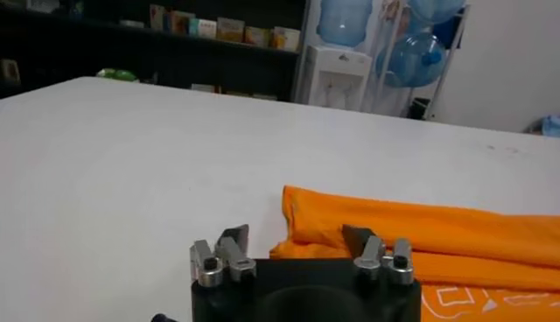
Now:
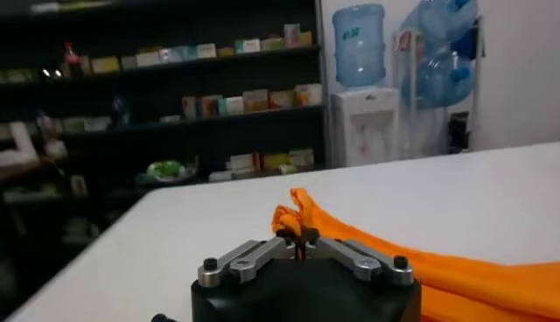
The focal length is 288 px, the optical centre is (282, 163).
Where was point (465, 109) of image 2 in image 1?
[427, 97]
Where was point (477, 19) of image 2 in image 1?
[463, 8]
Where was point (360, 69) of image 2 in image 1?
[342, 26]
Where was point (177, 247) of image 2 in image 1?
[93, 123]
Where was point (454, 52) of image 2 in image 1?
[434, 36]
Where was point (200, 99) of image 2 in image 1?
[170, 12]
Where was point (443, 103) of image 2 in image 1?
[410, 83]
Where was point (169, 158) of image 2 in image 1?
[124, 68]
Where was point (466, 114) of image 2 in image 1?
[427, 101]
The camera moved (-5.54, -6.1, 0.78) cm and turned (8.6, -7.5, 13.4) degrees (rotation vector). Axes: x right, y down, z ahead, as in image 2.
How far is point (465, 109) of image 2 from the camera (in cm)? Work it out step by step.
In image 1: (427, 97)
Lens distortion: small
Corrected for the turn = (427, 97) rotated by (-8.6, 7.5, -13.4) degrees = (456, 101)
Parallax in x = 456 − 465 = -9 px, too small to triangulate
Depth by eye ≈ 185.8 cm
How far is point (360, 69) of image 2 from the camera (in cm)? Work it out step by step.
In image 1: (342, 26)
Lens distortion: small
Corrected for the turn = (342, 26) rotated by (-8.6, 7.5, -13.4) degrees = (349, 59)
Parallax in x = 349 − 360 = -11 px
Pixels from centre = 349 − 282 = 67 px
Depth = (focal length × move right − pixels from centre × move ahead) ÷ parallax = (288 × (-5.54) − 67 × 0.78) ÷ (-11) = (-1595.52 − 52.26) ÷ (-11) = -1647.78 ÷ (-11) = 149.8 cm
